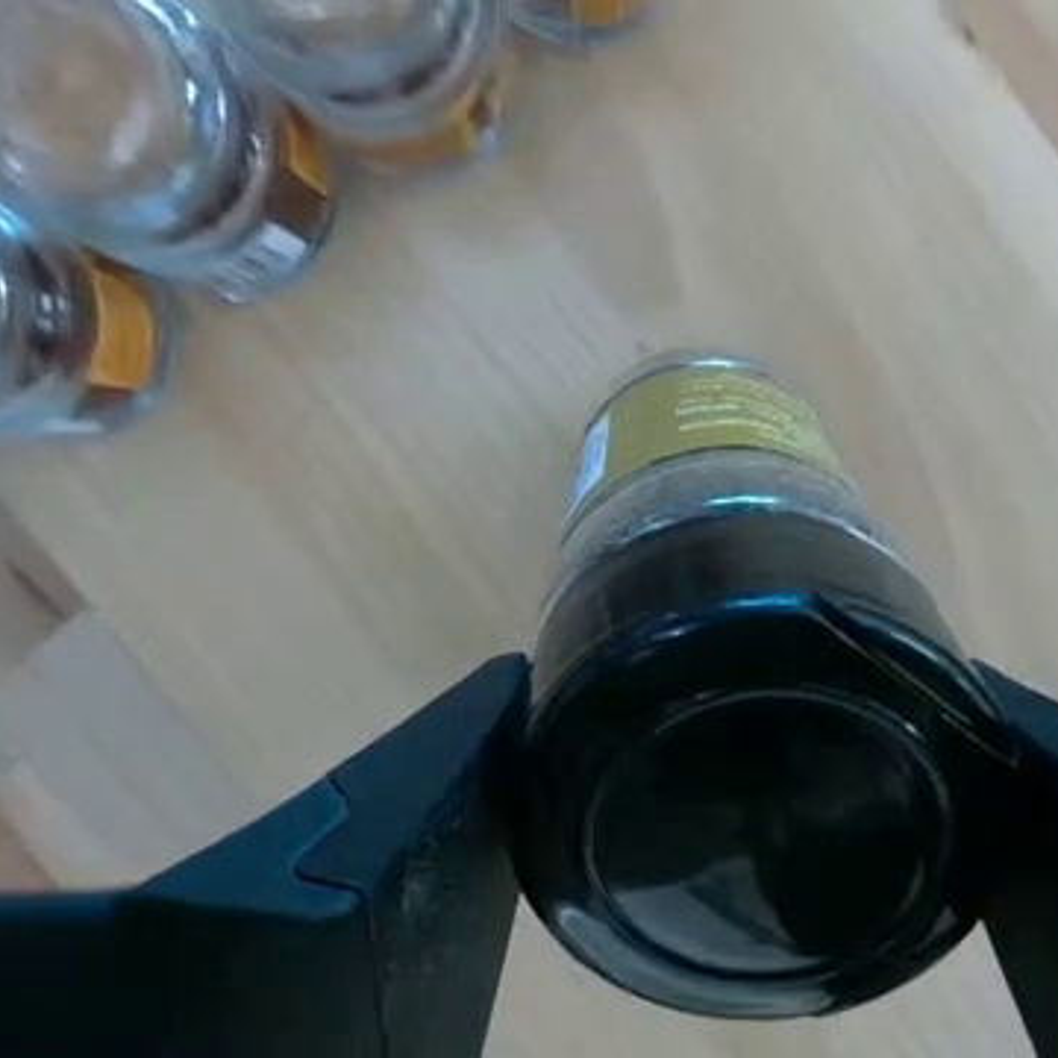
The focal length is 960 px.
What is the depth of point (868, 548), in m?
0.10
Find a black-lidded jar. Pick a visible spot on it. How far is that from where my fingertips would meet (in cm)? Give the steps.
Where the fingertips would meet: pixel (743, 694), depth ≈ 10.9 cm
Black-lidded jar: pixel (765, 745), depth ≈ 7.9 cm
Ahead = object depth − fingertip depth = 7.9 − 10.9 = -3.0 cm
Right of the fingertips ≈ -0.1 cm
Down from the fingertips ≈ -0.1 cm
Total distance = √(ahead² + right² + down²) = √((-3.0)² + (-0.1)² + (-0.1)²) = 3.0 cm
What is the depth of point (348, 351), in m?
0.19
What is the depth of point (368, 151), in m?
0.17
